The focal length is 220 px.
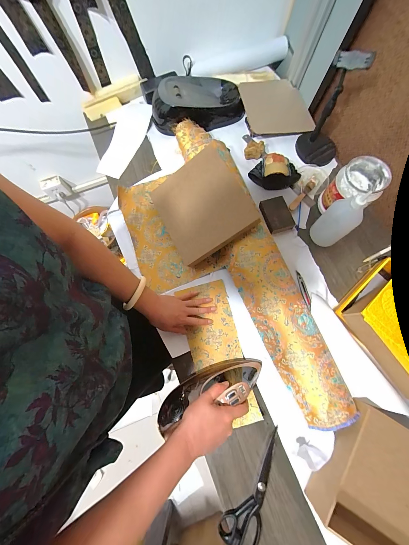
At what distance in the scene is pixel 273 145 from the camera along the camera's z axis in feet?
2.378

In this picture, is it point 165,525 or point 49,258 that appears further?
point 165,525

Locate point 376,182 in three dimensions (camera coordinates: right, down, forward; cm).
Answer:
(45.5, -23.8, 58.7)

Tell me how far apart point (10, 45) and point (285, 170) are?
29.88 inches

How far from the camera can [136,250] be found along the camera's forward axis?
25.25 inches

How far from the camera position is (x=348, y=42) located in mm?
607

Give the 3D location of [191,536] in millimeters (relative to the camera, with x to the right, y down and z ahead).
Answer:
(-59, 1164, 982)

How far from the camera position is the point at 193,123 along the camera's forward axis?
2.162 feet

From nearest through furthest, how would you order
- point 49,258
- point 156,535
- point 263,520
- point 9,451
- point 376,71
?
point 9,451
point 49,258
point 263,520
point 376,71
point 156,535

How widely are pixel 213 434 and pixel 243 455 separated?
0.677 feet

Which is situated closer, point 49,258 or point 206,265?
point 49,258

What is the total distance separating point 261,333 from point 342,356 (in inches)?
7.72

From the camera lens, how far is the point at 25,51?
1.859 feet

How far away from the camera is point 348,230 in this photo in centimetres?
55.5

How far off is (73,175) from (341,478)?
4.256ft

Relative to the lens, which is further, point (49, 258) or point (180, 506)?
point (180, 506)

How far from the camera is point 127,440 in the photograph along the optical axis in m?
1.085

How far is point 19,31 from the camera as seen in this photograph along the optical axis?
533 mm

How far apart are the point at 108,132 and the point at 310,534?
1.149 metres

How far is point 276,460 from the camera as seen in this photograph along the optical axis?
48.8cm

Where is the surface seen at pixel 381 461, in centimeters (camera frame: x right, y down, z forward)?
(39.2, 41.7, 49.1)

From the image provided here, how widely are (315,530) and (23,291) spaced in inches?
27.37

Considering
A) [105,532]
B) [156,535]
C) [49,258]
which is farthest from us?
[156,535]
